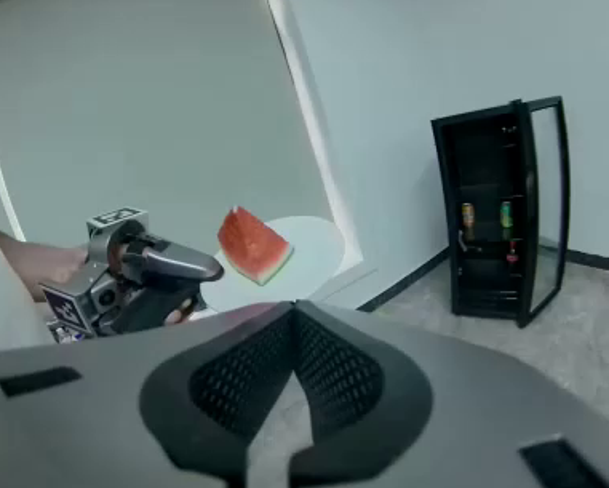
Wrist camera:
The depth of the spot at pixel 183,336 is 80 millimeters.
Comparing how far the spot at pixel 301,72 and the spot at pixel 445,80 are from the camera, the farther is the spot at pixel 445,80.
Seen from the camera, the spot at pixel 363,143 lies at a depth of 1271 millimeters.
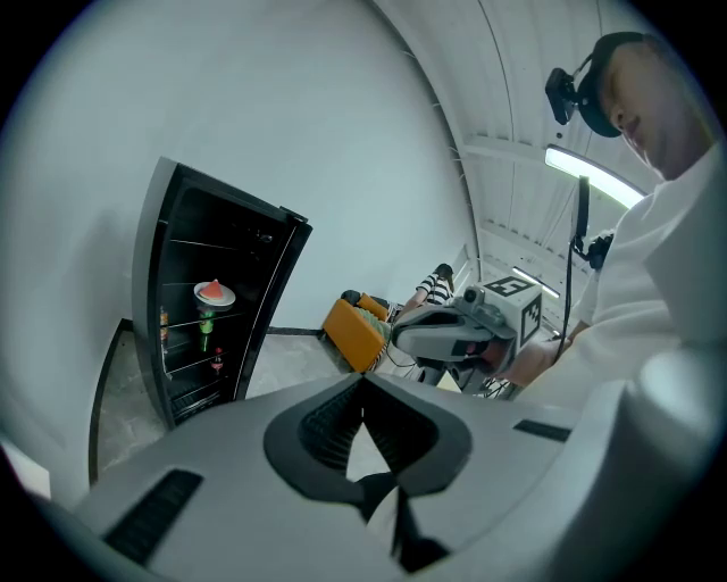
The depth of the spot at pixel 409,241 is 1975 millimeters.
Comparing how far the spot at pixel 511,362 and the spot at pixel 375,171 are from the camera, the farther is the spot at pixel 375,171.
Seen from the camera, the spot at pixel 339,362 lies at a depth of 1686 millimeters.
